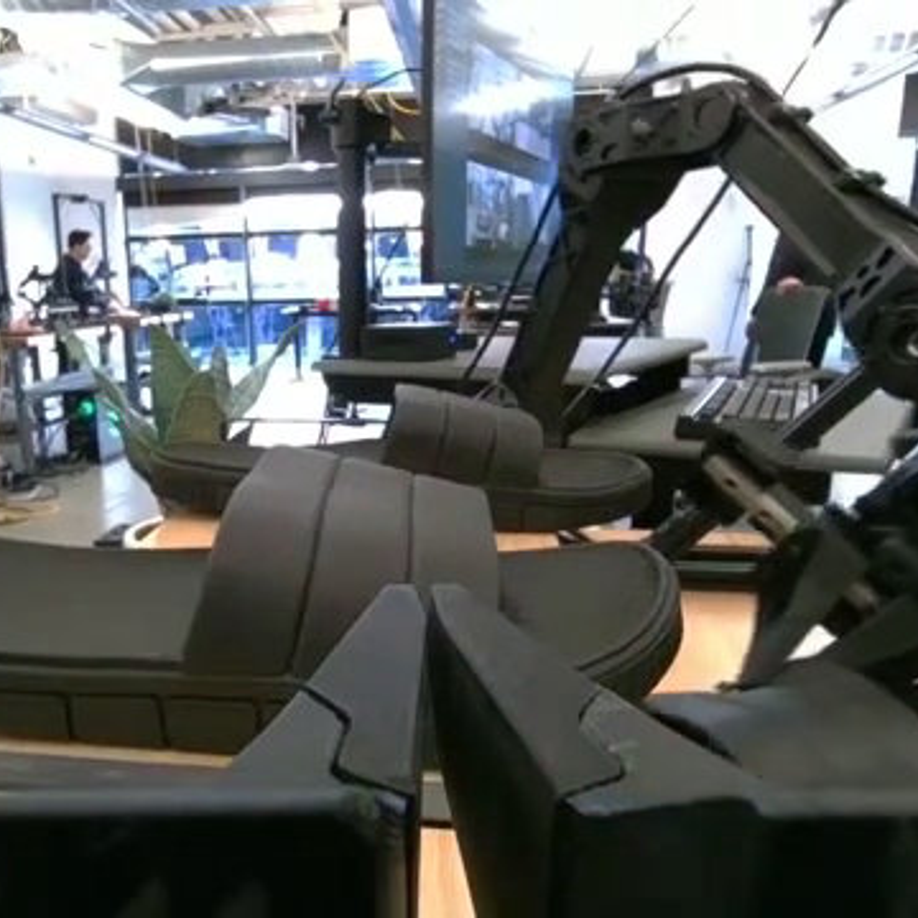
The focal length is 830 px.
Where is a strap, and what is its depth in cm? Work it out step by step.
Pixel: (342, 526)
Edge pixels: (210, 562), (495, 562)
Size in pixels = 495 - 210 = 285 px
True size ~ 7.4 cm
Depth = focal length * true size / size in pixels = 830 * 7.4 / 285 = 21.6 cm
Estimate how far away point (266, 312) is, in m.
5.02
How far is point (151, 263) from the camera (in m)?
5.02
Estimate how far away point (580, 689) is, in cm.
7.4
